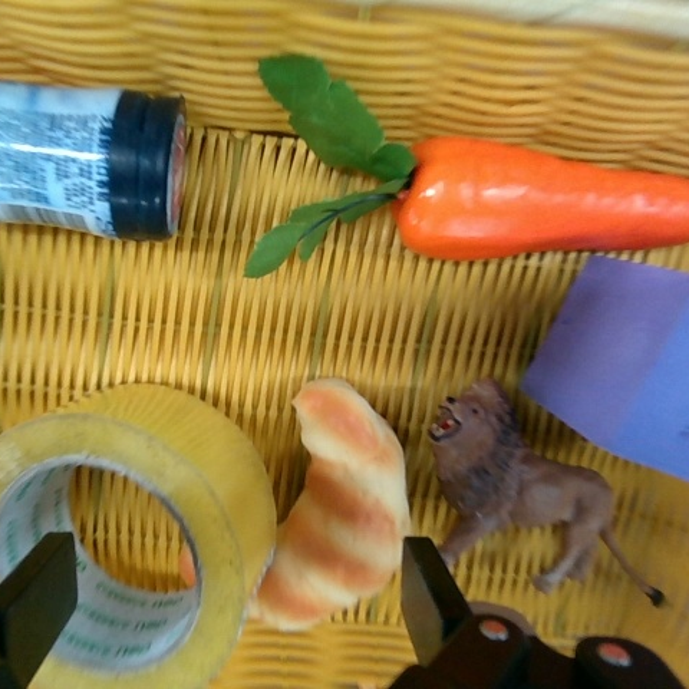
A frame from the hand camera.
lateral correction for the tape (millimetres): 31 left
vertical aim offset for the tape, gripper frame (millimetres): 28 up
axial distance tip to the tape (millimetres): 23
